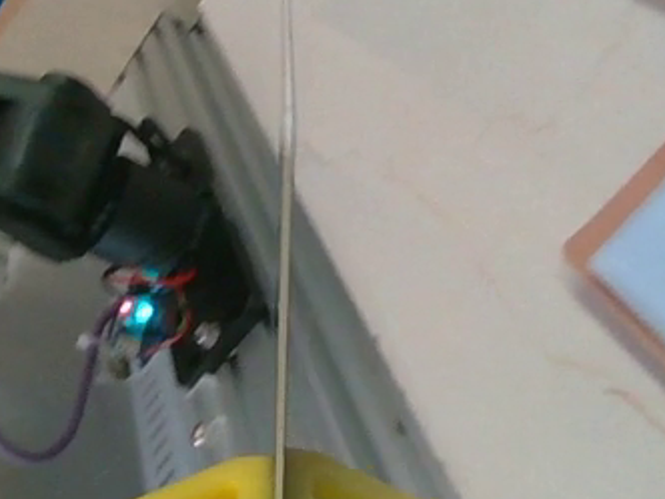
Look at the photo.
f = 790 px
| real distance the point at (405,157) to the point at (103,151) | 15.6 cm |
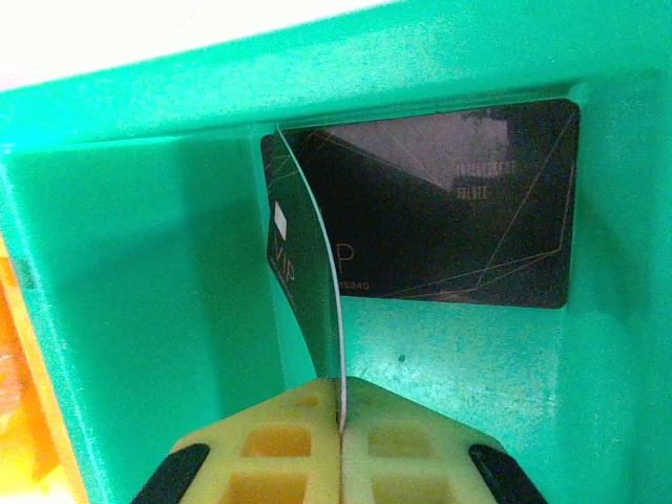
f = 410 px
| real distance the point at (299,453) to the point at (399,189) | 7.2 cm |
